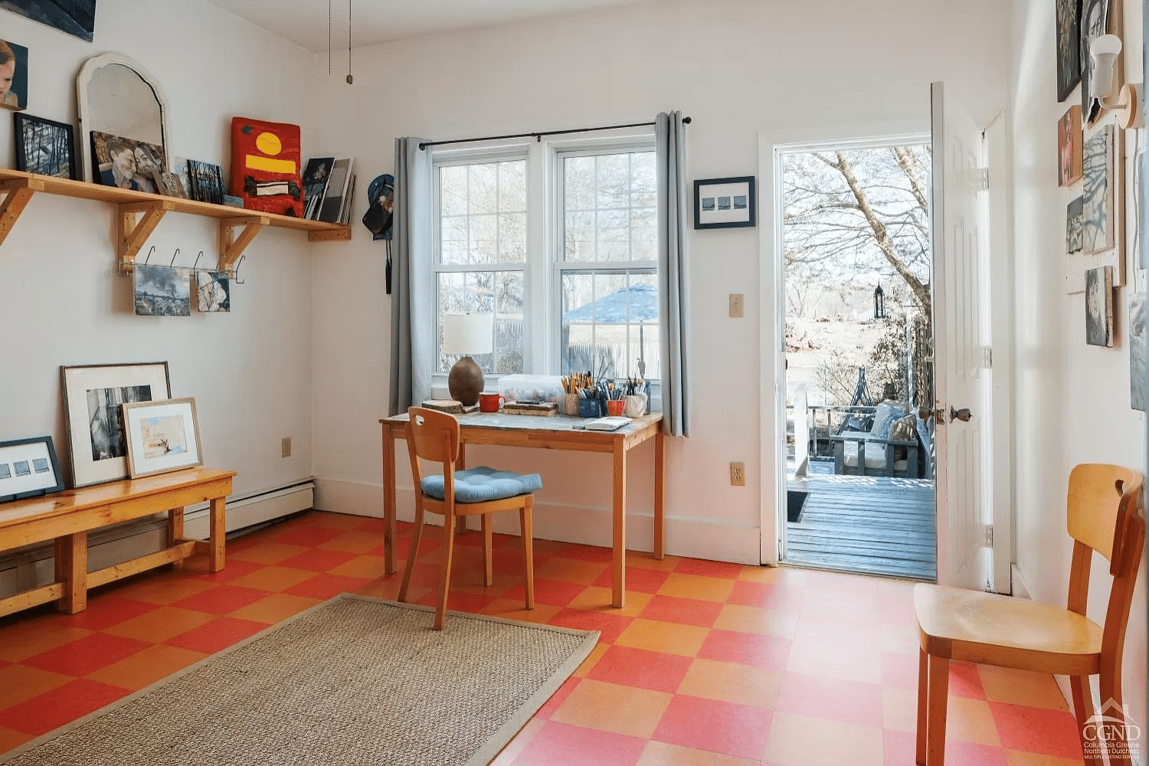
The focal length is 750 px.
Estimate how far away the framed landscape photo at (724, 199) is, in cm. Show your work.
Edges: (693, 202), (755, 202)
Physical size ≈ 30.2 cm
Apparent size = 755 − 693 = 62 px
Distance from the camera = focal length × physical size / apparent size = 750 × 30.2 / 62 = 365.3 cm
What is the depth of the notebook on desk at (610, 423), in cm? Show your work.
Edges: (585, 423), (630, 423)
Physical size ≈ 19.7 cm
Apparent size = 630 − 585 = 45 px
Distance from the camera = focal length × physical size / apparent size = 750 × 19.7 / 45 = 328.3 cm
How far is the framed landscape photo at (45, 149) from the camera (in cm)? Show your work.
Edges: (15, 112), (74, 179)
Physical size ≈ 37.0 cm
Apparent size = √((74 − 15)² + (179 − 112)²) = 89 px
Distance from the camera = focal length × physical size / apparent size = 750 × 37.0 / 89 = 311.8 cm
